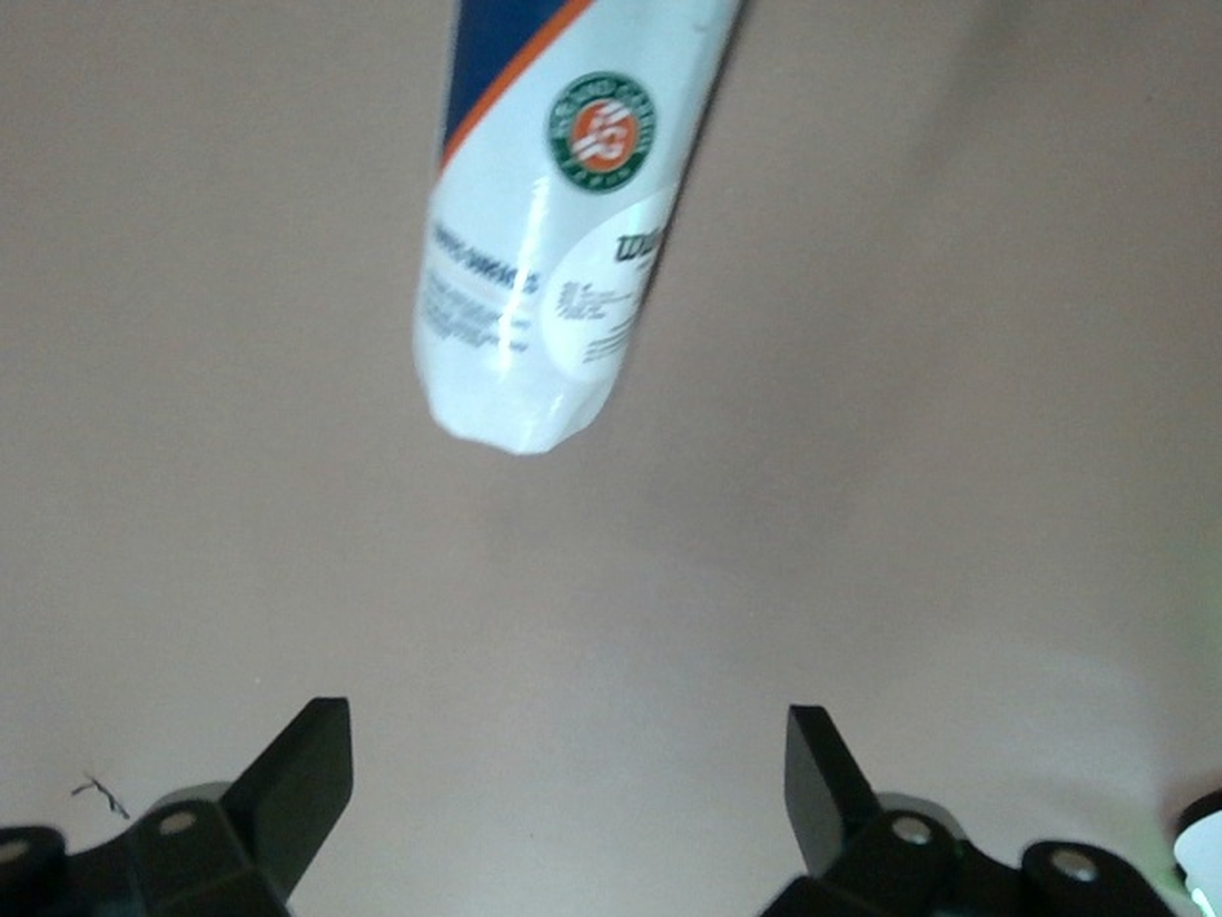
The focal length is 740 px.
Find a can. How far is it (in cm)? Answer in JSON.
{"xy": [579, 96], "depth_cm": 17.9}
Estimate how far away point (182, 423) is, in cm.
36.5
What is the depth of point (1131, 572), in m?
0.357
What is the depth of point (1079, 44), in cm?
22.2
